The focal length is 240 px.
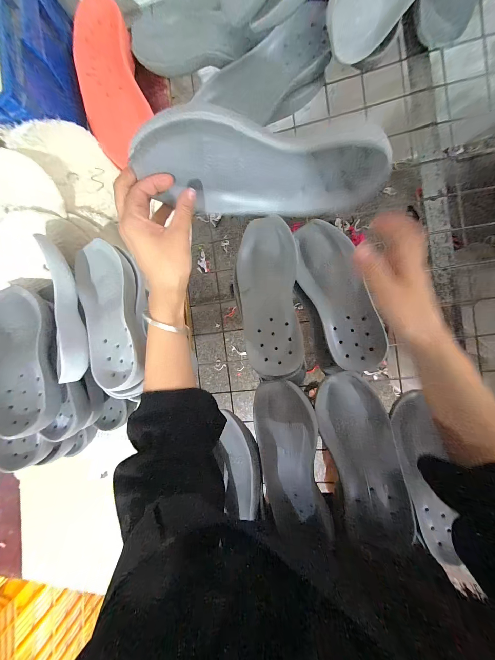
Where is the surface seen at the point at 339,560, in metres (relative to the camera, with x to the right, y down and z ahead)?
(0.130, 0.328, 0.335)

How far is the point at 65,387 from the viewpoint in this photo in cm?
41.6

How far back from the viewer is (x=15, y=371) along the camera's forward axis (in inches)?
15.66

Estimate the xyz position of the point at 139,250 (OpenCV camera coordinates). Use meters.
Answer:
(-0.114, -0.083, 0.248)

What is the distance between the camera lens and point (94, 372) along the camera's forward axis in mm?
363

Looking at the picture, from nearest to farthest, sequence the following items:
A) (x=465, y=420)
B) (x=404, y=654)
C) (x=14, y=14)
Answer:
(x=465, y=420) < (x=404, y=654) < (x=14, y=14)

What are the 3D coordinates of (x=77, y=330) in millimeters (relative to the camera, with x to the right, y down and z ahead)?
(-281, 1, 390)

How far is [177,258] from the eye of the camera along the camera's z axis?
25.5 cm

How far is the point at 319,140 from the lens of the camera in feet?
0.80

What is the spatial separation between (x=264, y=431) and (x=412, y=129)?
0.62m

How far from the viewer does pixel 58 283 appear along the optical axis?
14.87 inches

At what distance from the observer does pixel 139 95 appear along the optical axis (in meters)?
0.47

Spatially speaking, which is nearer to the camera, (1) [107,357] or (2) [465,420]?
(2) [465,420]

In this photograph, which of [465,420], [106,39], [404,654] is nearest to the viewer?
[465,420]

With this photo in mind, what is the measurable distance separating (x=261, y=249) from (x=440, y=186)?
1.153ft

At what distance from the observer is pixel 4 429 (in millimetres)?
377

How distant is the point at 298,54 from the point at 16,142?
51.8 cm

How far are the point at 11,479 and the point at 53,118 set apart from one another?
2.560 feet

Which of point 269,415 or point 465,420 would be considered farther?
point 269,415

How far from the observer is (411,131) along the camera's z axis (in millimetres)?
441

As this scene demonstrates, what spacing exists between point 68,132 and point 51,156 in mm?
58

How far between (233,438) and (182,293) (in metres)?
0.31

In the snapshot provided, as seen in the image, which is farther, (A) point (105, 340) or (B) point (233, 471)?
(B) point (233, 471)
